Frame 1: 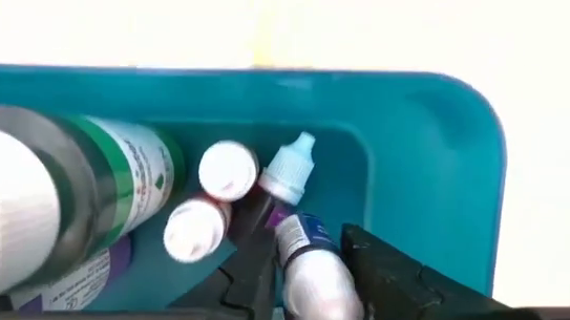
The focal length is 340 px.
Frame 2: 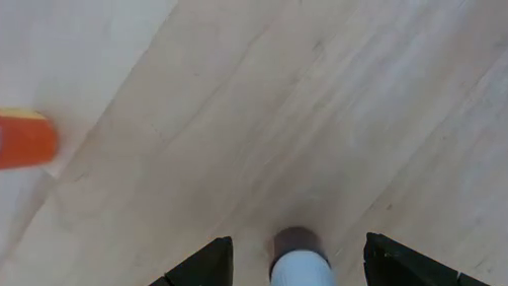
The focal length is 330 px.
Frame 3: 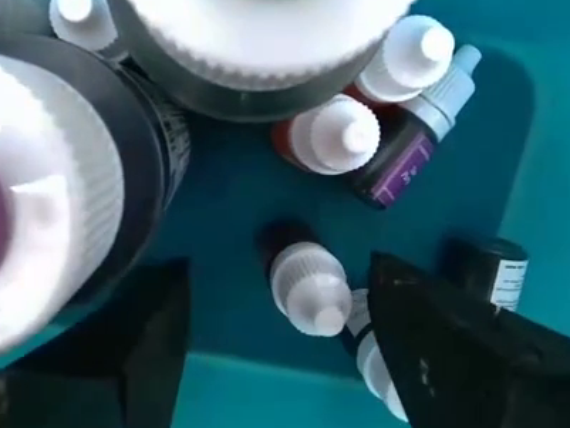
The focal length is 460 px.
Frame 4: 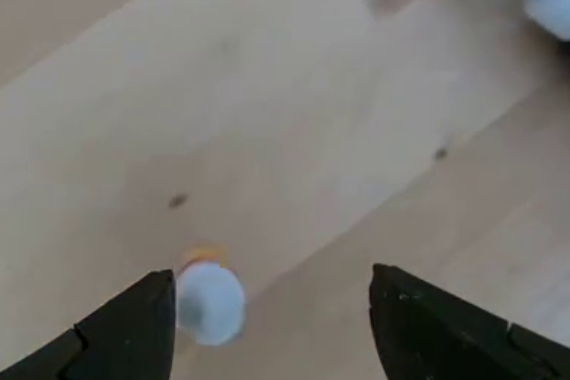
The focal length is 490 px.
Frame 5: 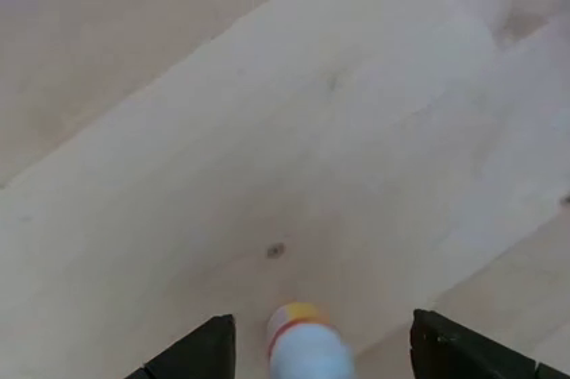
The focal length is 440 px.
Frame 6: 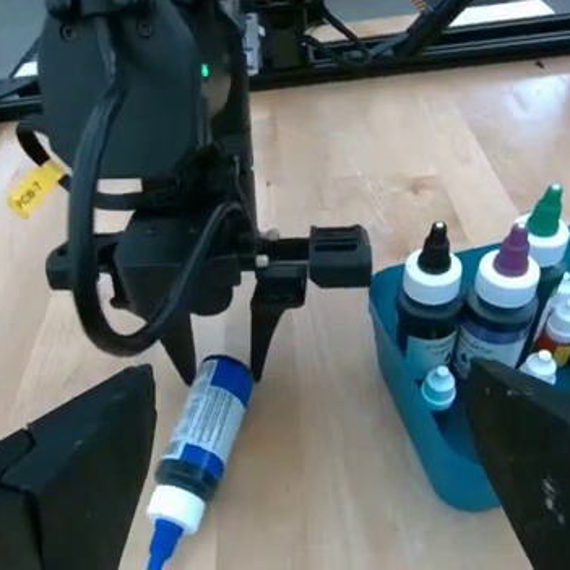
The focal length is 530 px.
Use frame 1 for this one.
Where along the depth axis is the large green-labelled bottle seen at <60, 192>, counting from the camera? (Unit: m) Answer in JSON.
{"estimate_m": 0.068}

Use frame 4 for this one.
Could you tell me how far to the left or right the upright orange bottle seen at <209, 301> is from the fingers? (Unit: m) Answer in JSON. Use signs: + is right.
{"right_m": -0.014}

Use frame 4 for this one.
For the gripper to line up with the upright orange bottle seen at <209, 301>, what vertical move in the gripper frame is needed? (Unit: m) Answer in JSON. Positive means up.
{"up_m": -0.008}

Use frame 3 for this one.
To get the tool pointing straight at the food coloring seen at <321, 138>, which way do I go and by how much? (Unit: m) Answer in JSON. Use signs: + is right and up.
{"right_m": 0.007, "up_m": 0.034}

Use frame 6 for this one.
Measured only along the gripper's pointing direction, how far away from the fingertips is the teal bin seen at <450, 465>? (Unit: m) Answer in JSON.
{"estimate_m": 0.095}

